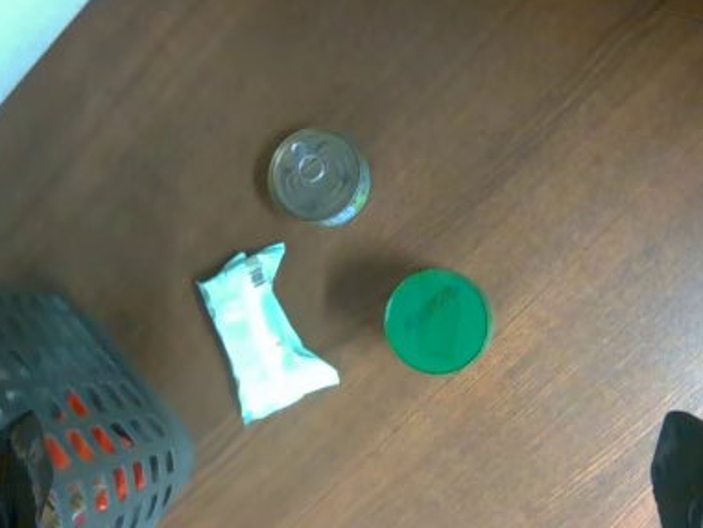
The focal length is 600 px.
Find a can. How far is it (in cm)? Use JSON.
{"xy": [320, 178], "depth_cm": 46.2}
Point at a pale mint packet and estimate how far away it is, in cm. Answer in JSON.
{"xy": [279, 372], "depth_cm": 45.1}
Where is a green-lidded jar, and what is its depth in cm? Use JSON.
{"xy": [440, 320], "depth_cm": 37.3}
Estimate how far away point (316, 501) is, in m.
0.46
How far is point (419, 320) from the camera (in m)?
0.38
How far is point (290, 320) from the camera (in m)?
0.49
